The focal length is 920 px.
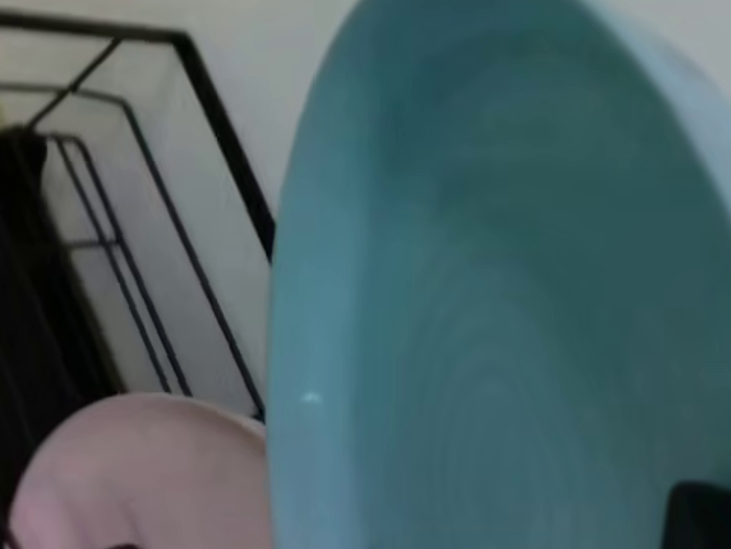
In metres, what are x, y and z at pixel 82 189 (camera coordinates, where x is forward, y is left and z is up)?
(0.547, 0.164, 0.049)

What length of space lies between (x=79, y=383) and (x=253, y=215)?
0.446 feet

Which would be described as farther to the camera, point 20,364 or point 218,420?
point 20,364

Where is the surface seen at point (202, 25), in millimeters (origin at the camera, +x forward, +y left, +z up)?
(476, 82, 125)

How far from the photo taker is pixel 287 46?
44.1 cm

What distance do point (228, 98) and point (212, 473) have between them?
0.680 feet

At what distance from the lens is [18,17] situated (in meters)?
0.42

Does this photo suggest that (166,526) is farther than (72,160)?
No

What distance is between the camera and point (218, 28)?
0.47 metres

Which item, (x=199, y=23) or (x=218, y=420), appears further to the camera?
(x=199, y=23)

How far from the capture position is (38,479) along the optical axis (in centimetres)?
40.2

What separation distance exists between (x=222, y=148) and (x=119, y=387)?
0.15 metres

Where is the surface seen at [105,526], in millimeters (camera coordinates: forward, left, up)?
(390, 109, -106)

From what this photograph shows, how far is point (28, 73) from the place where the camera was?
54.5 cm

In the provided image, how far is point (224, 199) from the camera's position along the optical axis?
500 millimetres

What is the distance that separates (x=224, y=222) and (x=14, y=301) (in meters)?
0.12

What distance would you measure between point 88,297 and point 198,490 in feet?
0.70

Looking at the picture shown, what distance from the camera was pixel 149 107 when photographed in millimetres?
517

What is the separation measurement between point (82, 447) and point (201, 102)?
7.57 inches

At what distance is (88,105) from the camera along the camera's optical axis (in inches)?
21.14

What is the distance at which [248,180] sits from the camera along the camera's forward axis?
0.48 metres
